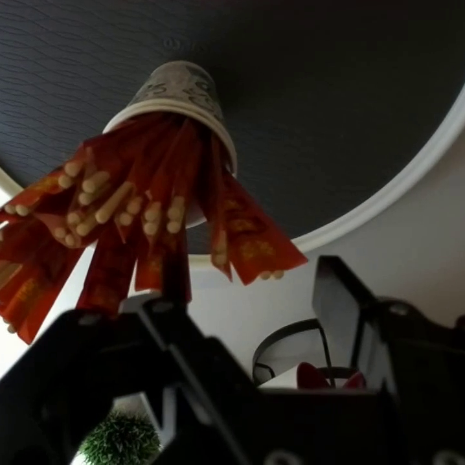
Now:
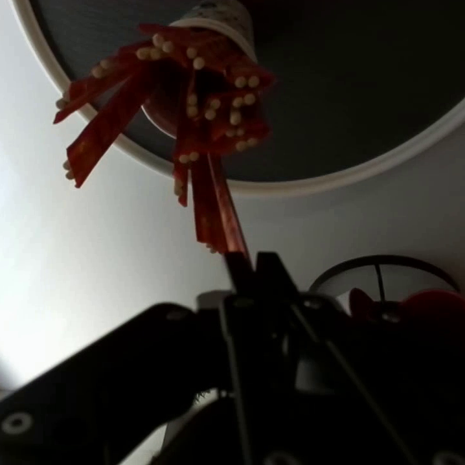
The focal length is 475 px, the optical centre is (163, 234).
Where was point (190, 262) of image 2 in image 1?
hidden
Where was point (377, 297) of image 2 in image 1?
[322, 362]
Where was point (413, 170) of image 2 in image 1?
[351, 239]
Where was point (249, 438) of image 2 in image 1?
on the gripper
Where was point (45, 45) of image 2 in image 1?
out of view
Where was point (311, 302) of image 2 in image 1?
on the gripper
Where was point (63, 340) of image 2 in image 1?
out of view
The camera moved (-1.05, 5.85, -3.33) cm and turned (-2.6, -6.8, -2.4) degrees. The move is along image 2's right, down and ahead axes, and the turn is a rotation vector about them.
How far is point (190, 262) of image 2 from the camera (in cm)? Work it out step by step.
Match in image 1: hidden, so can't triangulate
Estimated depth ≈ 64.4 cm
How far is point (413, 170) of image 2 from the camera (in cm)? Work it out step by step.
Match in image 1: (351, 239)
Lens distortion: small
With the camera's turn undone = (351, 239) rotated by (2.6, 6.8, 2.4) degrees = (420, 227)
Parallax in y = 227 - 170 = 57 px
Pixels from centre = 227 - 234 = -7 px
Depth = (focal length × move down - pixels from centre × move ahead) / parallax = (475 × 5.85 - (-7) × (-3.33)) / 57 = (2778.75 - 23.31) / 57 = 2755.44 / 57 = 48.3 cm
